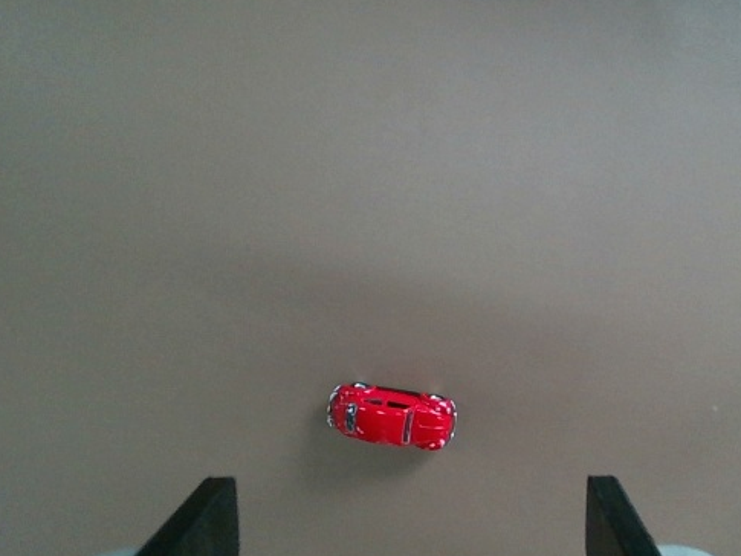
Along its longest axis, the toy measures 4.3 inches.
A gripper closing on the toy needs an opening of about 1.8 inches.
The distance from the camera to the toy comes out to 19.7 inches.
